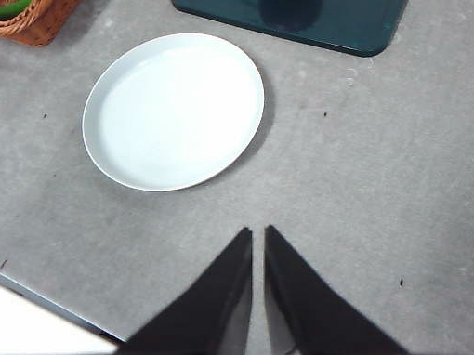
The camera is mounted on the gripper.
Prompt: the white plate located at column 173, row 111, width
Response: 18.5 centimetres

